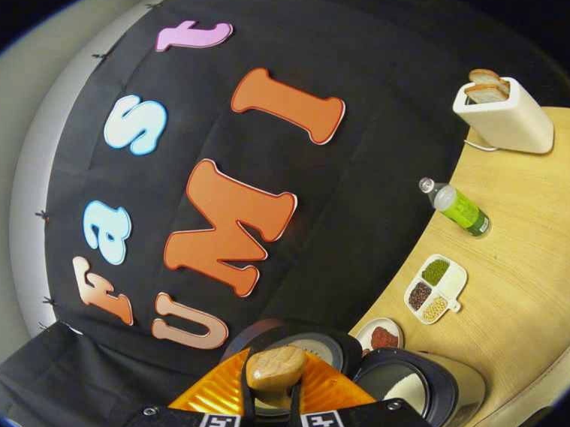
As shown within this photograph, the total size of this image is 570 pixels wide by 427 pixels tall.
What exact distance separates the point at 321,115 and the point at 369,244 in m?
0.429

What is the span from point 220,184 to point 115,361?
1068 millimetres

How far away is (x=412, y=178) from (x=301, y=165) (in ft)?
1.060

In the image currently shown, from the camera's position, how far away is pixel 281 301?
0.721 metres

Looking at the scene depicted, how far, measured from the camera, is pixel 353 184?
2.069 feet

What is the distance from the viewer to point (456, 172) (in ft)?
1.903

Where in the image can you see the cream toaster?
(505, 119)

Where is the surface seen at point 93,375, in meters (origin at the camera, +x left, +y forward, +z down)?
(0.841, 0.556, 0.778)

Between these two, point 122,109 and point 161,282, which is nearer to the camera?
point 122,109

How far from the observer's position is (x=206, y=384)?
81 millimetres

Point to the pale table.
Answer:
(535, 266)

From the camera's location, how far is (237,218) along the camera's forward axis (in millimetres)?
654

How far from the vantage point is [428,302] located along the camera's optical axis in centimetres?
45.9

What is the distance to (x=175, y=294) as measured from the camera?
0.723 meters

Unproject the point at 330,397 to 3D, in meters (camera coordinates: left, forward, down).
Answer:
(-0.022, 0.075, 0.090)

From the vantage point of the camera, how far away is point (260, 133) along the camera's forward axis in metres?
0.602

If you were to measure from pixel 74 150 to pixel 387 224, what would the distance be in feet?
3.636

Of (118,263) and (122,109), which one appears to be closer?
(122,109)

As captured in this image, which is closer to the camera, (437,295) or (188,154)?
(437,295)

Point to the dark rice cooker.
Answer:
(423, 386)
